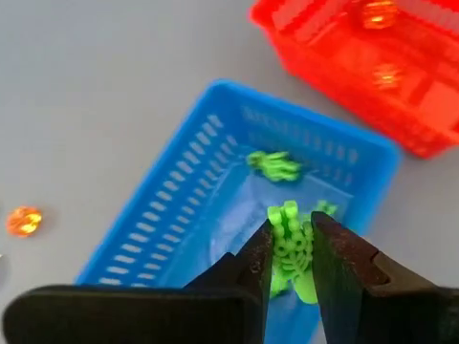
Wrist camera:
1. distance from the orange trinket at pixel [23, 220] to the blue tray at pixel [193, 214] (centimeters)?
Approx. 14.4 cm
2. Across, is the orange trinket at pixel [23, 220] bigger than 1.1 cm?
Yes
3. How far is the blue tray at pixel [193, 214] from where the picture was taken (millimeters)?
Approx. 209 mm
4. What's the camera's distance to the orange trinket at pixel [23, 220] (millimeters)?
Approx. 241 mm
